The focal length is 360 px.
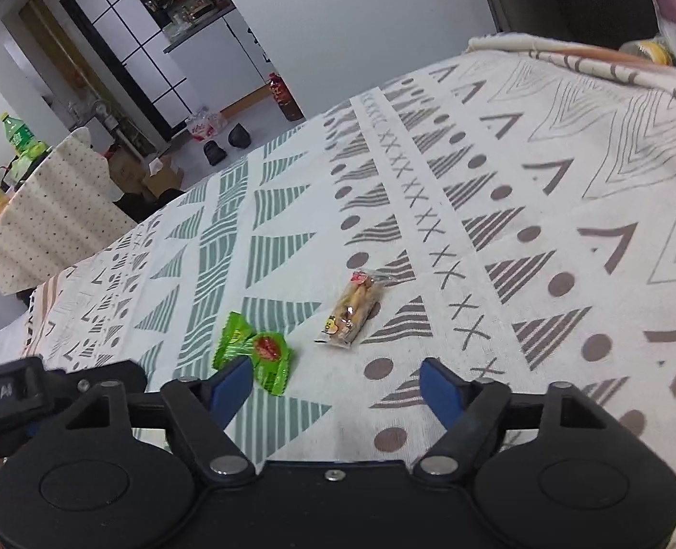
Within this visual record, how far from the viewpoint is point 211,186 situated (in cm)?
52.4

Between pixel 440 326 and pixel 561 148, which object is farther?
pixel 561 148

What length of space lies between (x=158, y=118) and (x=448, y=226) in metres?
3.472

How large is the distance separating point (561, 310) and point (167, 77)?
11.176 feet

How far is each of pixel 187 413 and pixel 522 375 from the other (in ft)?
0.527

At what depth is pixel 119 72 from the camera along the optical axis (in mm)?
2408

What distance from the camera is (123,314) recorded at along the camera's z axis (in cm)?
41.1

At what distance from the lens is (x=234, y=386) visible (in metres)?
0.115

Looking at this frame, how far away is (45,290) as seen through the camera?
65.4cm

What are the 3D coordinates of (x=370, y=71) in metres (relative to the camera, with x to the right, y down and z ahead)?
(0.133, -0.824, 1.283)

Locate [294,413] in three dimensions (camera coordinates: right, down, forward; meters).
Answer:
(-0.027, 0.088, 0.213)

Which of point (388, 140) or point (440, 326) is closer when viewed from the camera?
point (440, 326)

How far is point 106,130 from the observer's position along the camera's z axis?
242.5cm

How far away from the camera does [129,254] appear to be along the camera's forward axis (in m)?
0.548

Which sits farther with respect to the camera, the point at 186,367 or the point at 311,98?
the point at 311,98

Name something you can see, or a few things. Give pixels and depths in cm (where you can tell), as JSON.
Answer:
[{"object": "cloth-covered table", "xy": [42, 219], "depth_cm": 70.5}, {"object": "small tan snack bar", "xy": [353, 311], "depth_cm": 23.2}, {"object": "green snack packet", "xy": [258, 351]}]

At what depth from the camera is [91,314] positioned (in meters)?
0.494

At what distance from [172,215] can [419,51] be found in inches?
47.77
